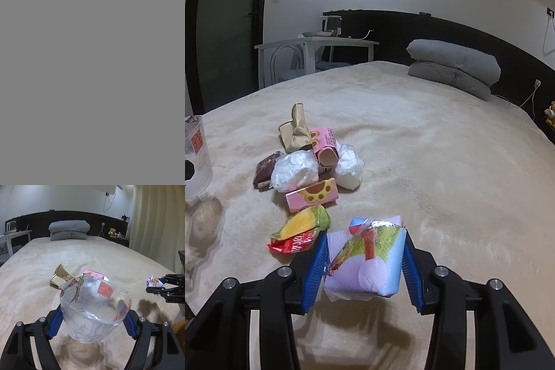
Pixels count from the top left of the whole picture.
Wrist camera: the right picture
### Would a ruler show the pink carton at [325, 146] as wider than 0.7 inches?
yes

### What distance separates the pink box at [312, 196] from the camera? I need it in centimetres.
About 21.1 centimetres from the camera.

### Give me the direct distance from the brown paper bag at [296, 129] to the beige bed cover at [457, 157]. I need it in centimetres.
Estimated: 30.8 centimetres.

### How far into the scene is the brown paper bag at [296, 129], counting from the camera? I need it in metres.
Somewhere near 0.294 metres.

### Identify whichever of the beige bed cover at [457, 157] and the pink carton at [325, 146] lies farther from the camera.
The beige bed cover is further.

